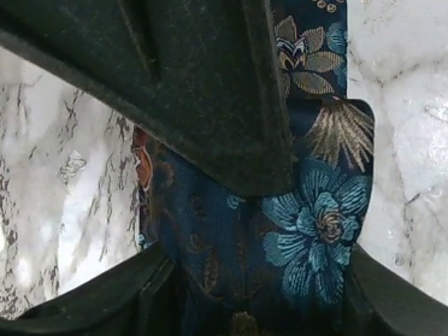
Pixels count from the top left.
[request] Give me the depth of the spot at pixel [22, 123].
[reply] 17.5 cm.
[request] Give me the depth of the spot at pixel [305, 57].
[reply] 13.4 cm.
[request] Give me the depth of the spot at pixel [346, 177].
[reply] 10.5 cm.
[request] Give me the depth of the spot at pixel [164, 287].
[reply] 9.0 cm.
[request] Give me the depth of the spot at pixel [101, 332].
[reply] 6.6 cm.
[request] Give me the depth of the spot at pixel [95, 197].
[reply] 16.8 cm.
